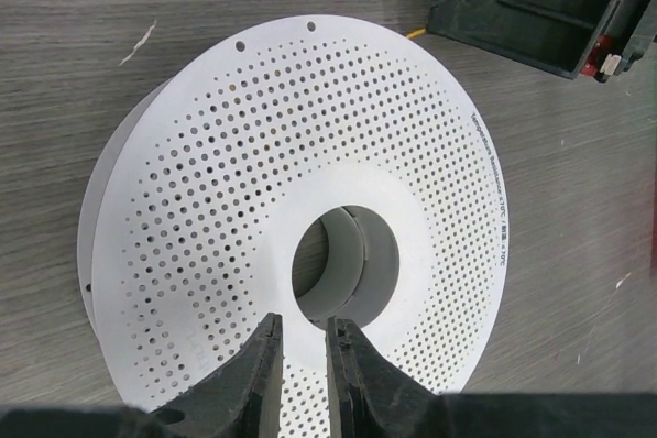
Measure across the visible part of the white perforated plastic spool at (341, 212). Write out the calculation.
True size ≈ 18.7 cm
Opposite edges: (116, 383), (477, 111)
Apparent size = √((477 - 116)² + (383 - 111)²) = 452 px
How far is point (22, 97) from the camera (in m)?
0.19
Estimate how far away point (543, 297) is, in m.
0.38
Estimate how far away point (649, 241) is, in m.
0.46
